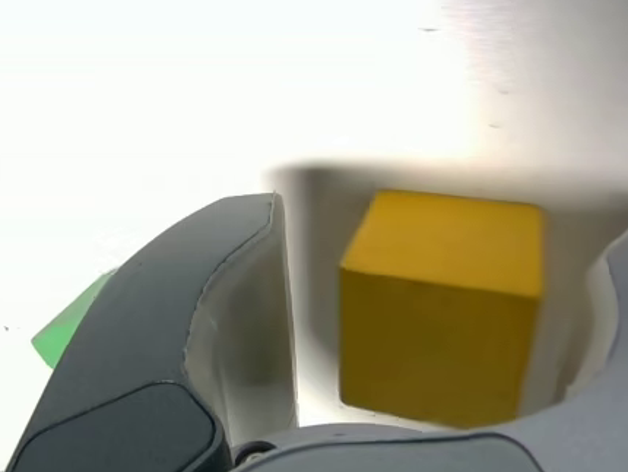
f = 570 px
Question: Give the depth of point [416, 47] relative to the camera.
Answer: 5.2 in, roughly.

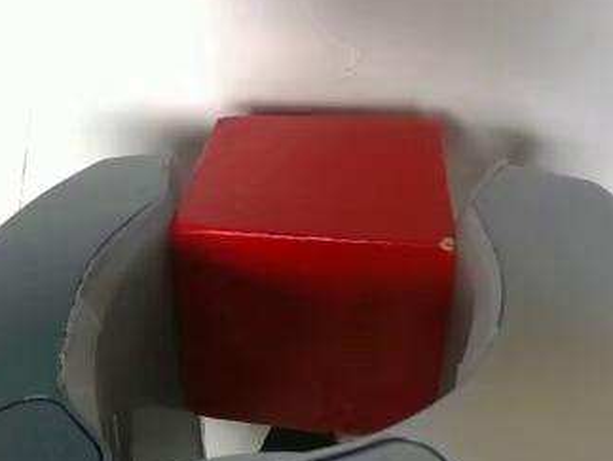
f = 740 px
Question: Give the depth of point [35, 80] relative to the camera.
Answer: 6.1 in, roughly.

